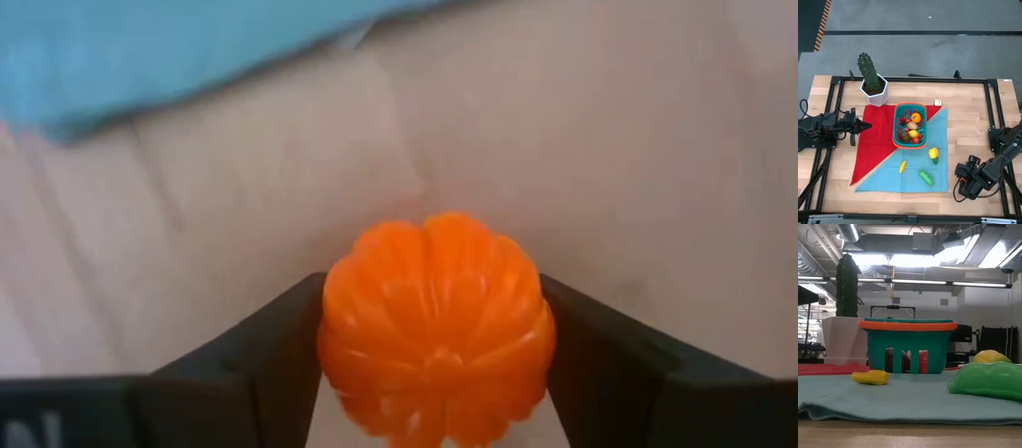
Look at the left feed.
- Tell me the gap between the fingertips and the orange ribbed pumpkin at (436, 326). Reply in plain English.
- The separation between the fingertips and the orange ribbed pumpkin at (436, 326) measures 34 millimeters.
